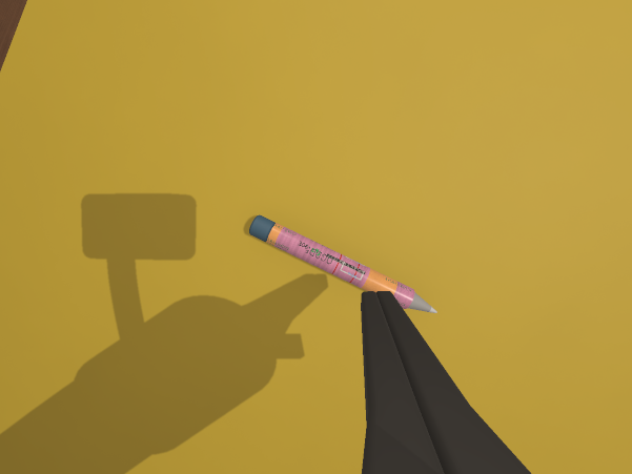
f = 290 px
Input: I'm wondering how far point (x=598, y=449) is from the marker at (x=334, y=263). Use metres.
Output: 0.200 metres
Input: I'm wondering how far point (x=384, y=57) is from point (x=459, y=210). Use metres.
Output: 0.095 metres
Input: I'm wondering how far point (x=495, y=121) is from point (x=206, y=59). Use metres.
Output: 0.165 metres
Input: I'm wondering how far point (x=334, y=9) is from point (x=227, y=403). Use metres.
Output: 0.244 metres
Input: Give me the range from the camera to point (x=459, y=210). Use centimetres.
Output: 16.5 centimetres
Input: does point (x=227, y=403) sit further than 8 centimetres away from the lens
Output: Yes
